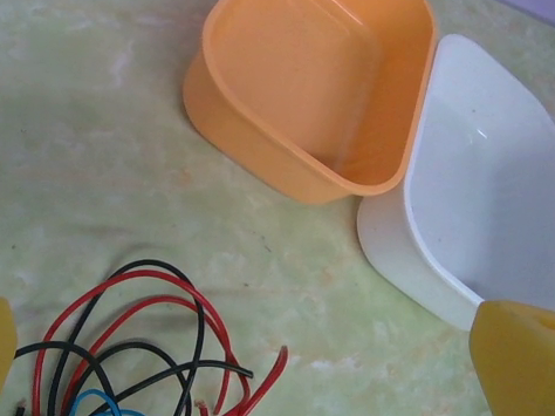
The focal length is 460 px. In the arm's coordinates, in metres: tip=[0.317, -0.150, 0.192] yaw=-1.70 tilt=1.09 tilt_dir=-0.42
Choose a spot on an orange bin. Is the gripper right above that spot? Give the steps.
Orange bin: pixel (308, 77)
Where the gripper would land: (86, 351)
Offset right in the picture ≈ 0.149 m
Offset up in the picture ≈ 0.223 m
Picture right, in the arm's axes = (cos(yaw), sin(yaw)) = (cos(-1.70), sin(-1.70)) = (-0.129, -0.992)
Picture up, in the arm's axes = (-sin(yaw), cos(yaw)) = (0.992, -0.129)
Move = offset right · picture right + offset up · picture up = 0.149 · (-0.129, -0.992) + 0.223 · (0.992, -0.129) = (0.202, -0.177) m
Target = tip + move = (0.317, -0.150) + (0.202, -0.177) = (0.519, -0.327) m
Distance to move = √(0.202² + (-0.177)²) = 0.269 m
Lined up (within 0.02 m)? 0.269 ≥ 0.02, so no
